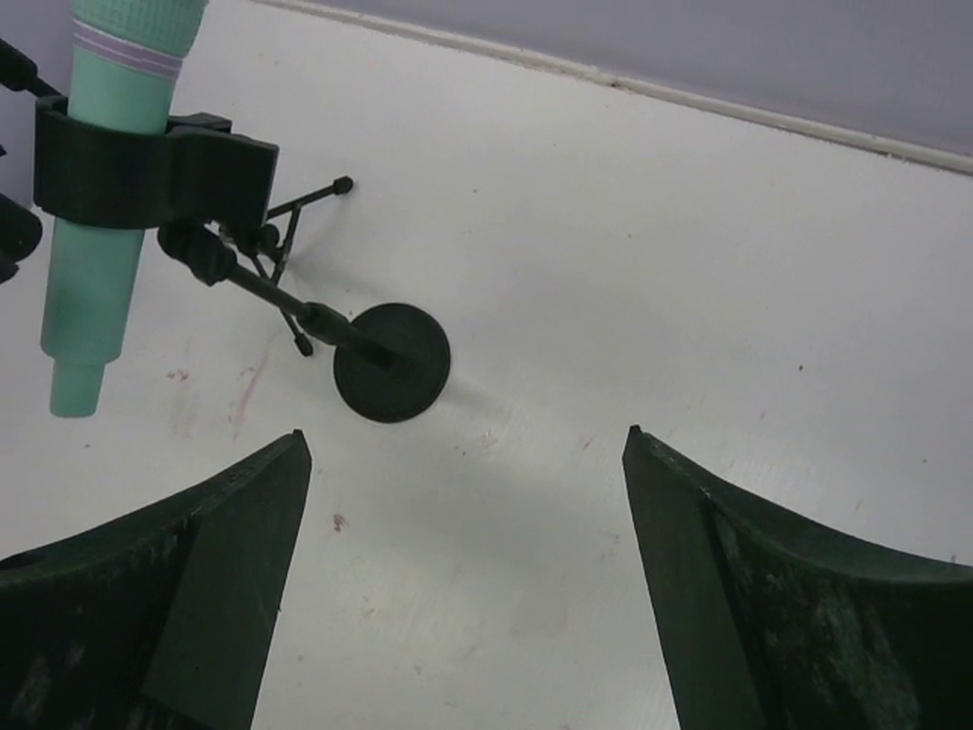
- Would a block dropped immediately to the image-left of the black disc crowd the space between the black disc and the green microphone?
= yes
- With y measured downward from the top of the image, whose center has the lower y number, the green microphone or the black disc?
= the green microphone
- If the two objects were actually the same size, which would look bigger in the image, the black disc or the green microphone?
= the green microphone
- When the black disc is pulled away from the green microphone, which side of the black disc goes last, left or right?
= left
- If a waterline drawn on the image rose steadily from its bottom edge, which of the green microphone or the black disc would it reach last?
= the green microphone
